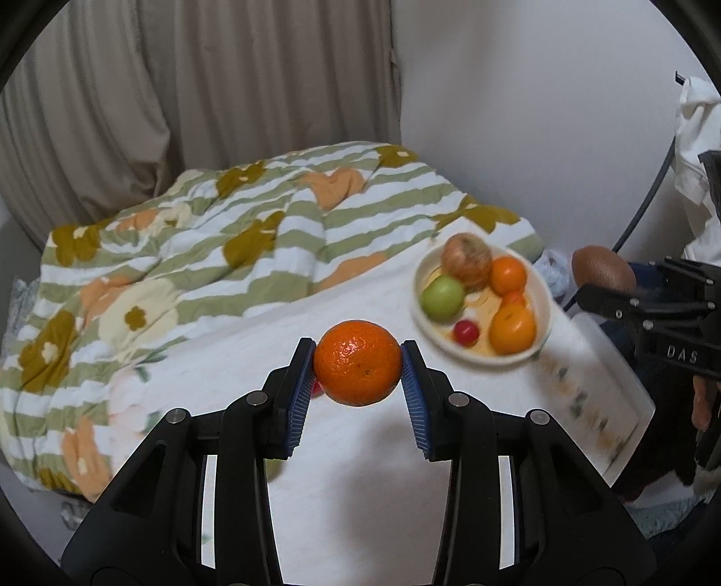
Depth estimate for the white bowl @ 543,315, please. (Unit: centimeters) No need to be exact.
It's roughly 30 cm from the lens.
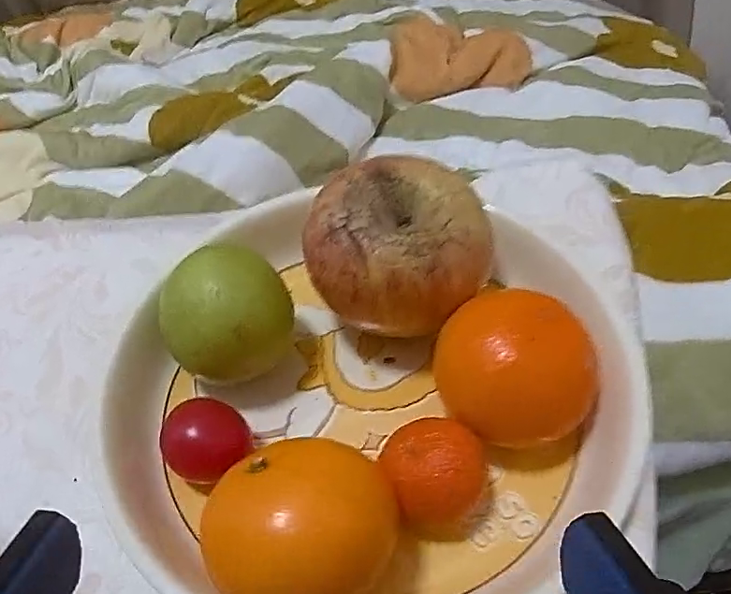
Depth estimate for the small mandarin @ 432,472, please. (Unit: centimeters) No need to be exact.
It's roughly 16 cm from the lens.
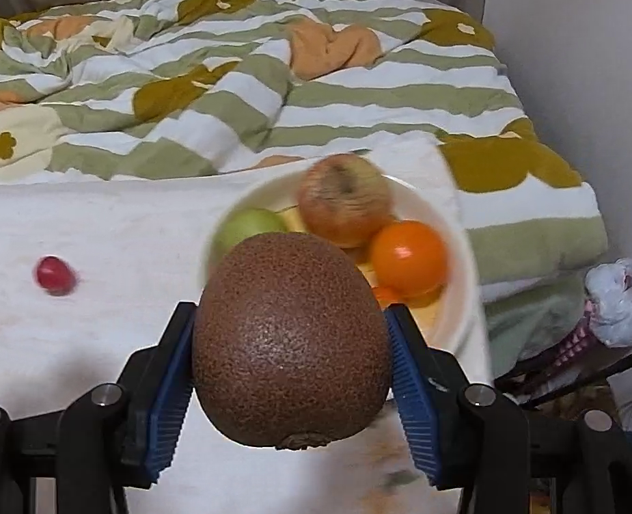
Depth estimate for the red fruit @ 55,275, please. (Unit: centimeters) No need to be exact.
It's roughly 30 cm from the lens.
